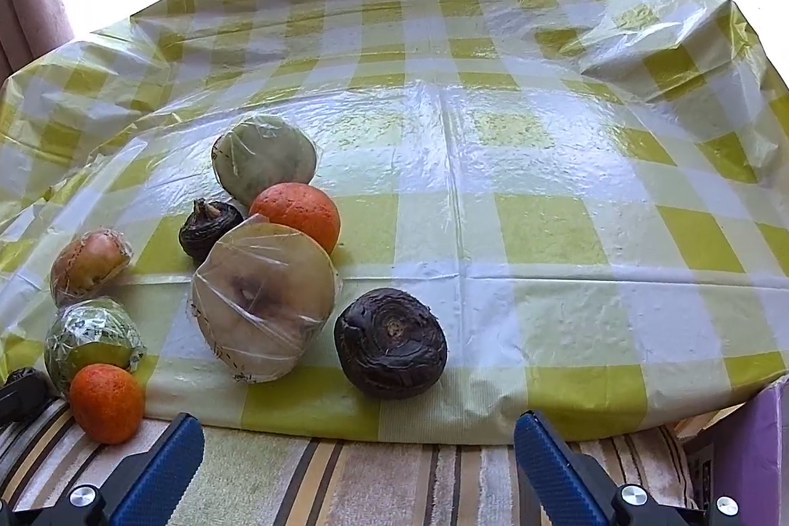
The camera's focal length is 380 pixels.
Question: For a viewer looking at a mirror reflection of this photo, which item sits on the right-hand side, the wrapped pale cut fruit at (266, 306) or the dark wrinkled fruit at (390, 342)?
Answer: The wrapped pale cut fruit.

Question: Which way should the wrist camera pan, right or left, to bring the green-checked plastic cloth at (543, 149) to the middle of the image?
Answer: Right.

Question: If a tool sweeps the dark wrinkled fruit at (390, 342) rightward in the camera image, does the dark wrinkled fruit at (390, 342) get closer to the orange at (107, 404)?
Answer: No.

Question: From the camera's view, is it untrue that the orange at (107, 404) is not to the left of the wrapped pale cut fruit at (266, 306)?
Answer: Yes.

